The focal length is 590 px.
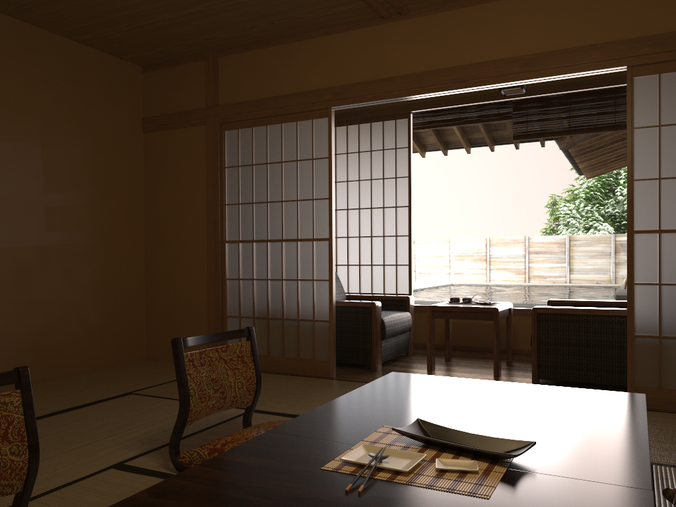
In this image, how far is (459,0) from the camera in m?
3.74

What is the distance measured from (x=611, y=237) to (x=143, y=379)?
8.90 m

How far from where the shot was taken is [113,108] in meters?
4.71

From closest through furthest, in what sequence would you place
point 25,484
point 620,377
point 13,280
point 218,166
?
point 25,484 → point 620,377 → point 13,280 → point 218,166

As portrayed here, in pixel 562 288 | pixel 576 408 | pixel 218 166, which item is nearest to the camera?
pixel 576 408

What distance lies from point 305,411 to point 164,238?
229cm

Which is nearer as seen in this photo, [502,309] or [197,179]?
[502,309]

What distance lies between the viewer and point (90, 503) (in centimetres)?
207

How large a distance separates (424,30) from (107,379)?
327 cm

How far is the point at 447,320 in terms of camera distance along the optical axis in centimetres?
486

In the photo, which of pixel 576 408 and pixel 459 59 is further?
pixel 459 59

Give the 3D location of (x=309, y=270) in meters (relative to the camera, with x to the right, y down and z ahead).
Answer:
(-0.39, 0.08, 7.89)

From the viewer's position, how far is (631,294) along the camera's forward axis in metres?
3.33

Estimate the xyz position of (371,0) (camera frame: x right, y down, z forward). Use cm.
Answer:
(21, -166, 368)

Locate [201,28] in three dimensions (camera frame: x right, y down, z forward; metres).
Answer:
(-0.97, -1.68, 4.15)

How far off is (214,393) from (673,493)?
173cm

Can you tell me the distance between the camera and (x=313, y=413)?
190cm

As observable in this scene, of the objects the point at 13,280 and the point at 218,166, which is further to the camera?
the point at 218,166

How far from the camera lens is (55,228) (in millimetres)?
4231

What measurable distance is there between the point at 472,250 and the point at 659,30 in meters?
8.41

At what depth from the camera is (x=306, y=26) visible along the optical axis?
4.14 meters

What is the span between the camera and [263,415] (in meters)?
3.22

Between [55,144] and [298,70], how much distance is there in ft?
6.04
